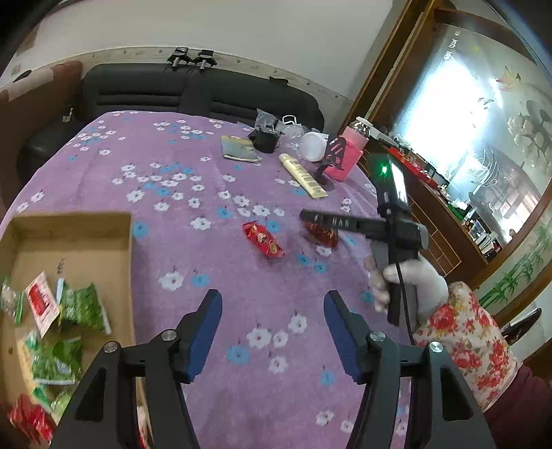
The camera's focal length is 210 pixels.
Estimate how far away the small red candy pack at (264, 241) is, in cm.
28.9
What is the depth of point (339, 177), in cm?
53.2
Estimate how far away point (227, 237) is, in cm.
27.5
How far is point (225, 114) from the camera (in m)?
1.170
